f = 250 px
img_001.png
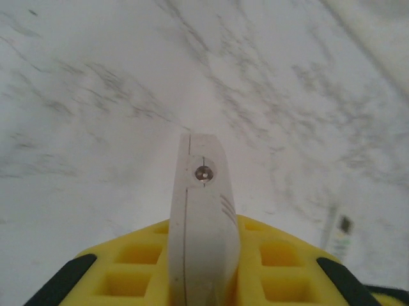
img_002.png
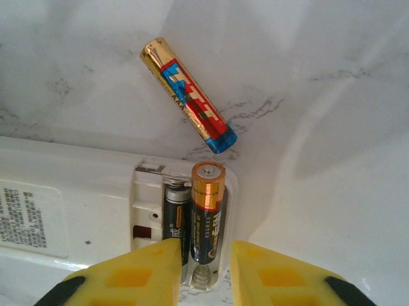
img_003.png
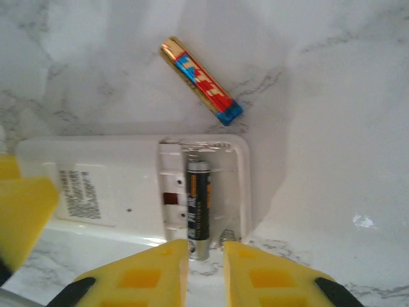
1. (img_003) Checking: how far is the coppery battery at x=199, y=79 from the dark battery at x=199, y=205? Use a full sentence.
The Euclidean distance from the coppery battery at x=199, y=79 to the dark battery at x=199, y=205 measures 5.1 cm.
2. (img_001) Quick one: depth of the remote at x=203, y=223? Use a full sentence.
The camera sees the remote at x=203, y=223 at a depth of 6.0 cm.
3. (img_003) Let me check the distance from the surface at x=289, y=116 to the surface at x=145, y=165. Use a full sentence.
Measured in 3D, the distance from the surface at x=289, y=116 to the surface at x=145, y=165 is 6.2 cm.
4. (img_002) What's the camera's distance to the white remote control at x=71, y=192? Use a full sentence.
The white remote control at x=71, y=192 sits 8.9 cm from the camera.
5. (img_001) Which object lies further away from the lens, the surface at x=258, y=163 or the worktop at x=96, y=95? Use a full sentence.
In terms of distance to the camera, between the surface at x=258, y=163 and the worktop at x=96, y=95 the larger belongs to the surface at x=258, y=163.
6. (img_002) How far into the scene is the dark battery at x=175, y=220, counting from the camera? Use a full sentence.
Along the camera's viewing axis, the dark battery at x=175, y=220 is 9.0 cm out.
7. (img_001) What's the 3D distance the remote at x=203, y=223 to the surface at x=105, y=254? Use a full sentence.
The remote at x=203, y=223 and the surface at x=105, y=254 sit about 2.7 cm from each other.
